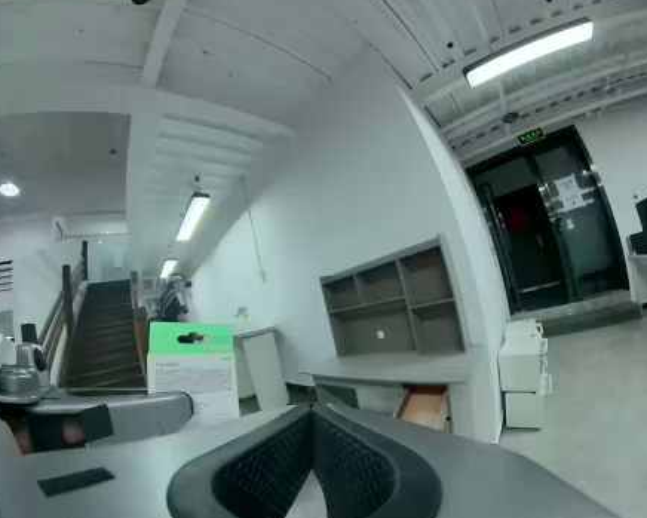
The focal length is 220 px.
Is the surface at (x=258, y=162) in front of the drawer seen at (x=426, y=405), as seen from the camera?
[A] No
[B] Yes
Answer: [A]
Is the box seen at (x=195, y=364) in front of the surface at (x=288, y=494), as seen from the camera?
[A] Yes
[B] No
Answer: [B]
Is the surface at (x=266, y=183) in front of the surface at (x=356, y=169), as seen from the camera?
[A] Yes
[B] No
Answer: [B]
Is the surface at (x=248, y=159) in front of the surface at (x=345, y=468), as seen from the camera?
[A] No
[B] Yes
Answer: [A]
Checking: how far is the surface at (x=153, y=195) from my camera right now?
[A] 7.4 ft
[B] 4.4 ft
[C] 12.5 ft
Answer: [A]
How far is it from the drawer seen at (x=426, y=405) over to the box seen at (x=195, y=364)?
[A] 11.6 ft
[B] 1.7 ft
[C] 3.3 ft
[D] 6.2 ft
Answer: [C]
